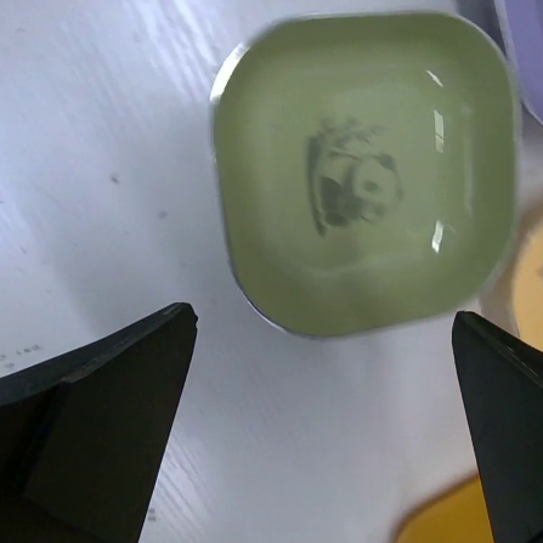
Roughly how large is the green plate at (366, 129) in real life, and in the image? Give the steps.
Actual size: about 14.2 cm
Edge pixels: (354, 15), (388, 325)
Apparent size = sqrt((388 - 354)^2 + (325 - 15)^2) = 312 px
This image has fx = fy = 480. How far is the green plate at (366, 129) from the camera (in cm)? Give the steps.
Distance = focal length * actual size / apparent size = 480 * 14.2 / 312 = 21.8 cm
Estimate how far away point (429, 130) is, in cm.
25.1
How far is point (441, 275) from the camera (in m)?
0.26
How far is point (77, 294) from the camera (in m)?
0.23
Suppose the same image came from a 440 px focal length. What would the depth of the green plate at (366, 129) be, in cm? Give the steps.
Distance = focal length * actual size / apparent size = 440 * 14.2 / 312 = 20.0 cm
